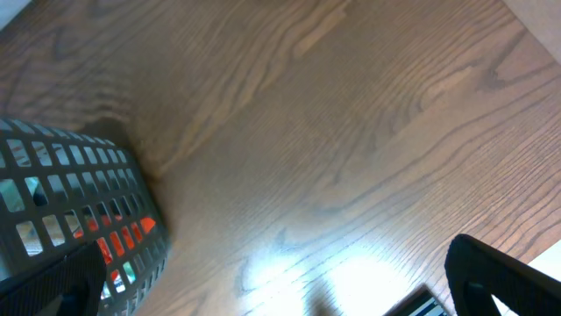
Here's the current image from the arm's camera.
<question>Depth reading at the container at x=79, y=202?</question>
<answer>~272 mm</answer>
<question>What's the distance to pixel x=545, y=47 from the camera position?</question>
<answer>~398 mm</answer>
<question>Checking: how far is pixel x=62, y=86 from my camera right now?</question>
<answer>~452 mm</answer>
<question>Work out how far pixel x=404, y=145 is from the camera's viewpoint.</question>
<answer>~418 mm</answer>
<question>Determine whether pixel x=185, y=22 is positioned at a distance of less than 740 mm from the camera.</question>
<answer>Yes</answer>
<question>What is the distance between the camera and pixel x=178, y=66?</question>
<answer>~437 mm</answer>
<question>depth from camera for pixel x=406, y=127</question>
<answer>~416 mm</answer>
